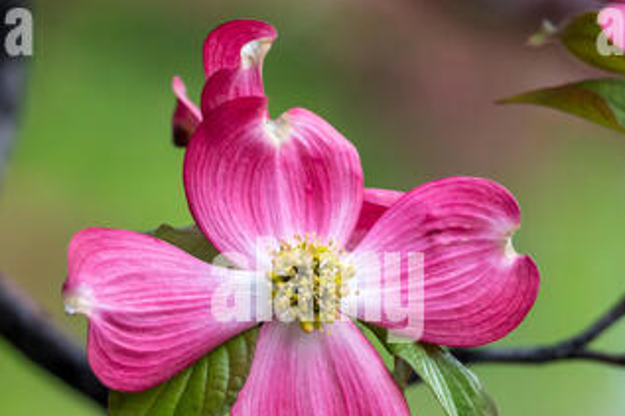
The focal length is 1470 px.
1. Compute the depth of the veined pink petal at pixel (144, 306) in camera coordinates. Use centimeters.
I'd say 23.0 centimeters.
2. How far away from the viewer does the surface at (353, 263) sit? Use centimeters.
24.1 centimeters.
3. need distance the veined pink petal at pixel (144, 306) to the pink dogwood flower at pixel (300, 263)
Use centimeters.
It's about 2.7 centimeters.
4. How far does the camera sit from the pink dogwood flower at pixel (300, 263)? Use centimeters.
Approximately 23.9 centimeters.
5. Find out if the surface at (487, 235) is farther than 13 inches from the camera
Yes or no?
no
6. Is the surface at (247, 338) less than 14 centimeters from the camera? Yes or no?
no
